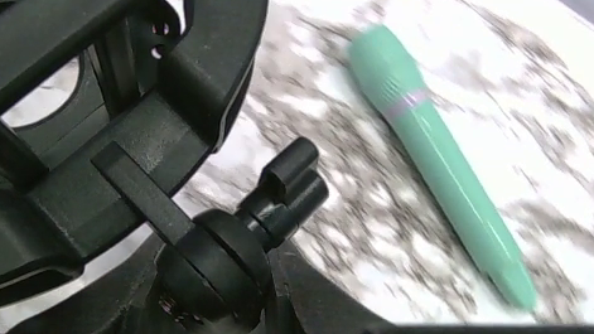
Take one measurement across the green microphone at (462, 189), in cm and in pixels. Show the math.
Actual size ~ 22.9 cm
Edges: (361, 34), (535, 301)
Apparent size = sqrt((535 - 361)**2 + (301 - 34)**2) = 319 px
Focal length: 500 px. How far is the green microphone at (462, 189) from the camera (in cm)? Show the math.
Depth = focal length * actual size / apparent size = 500 * 22.9 / 319 = 35.9 cm
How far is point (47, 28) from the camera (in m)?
0.079
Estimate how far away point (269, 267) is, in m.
0.107
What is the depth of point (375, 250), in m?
0.352
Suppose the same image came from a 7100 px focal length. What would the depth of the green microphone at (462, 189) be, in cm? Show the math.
Depth = focal length * actual size / apparent size = 7100 * 22.9 / 319 = 509.7 cm
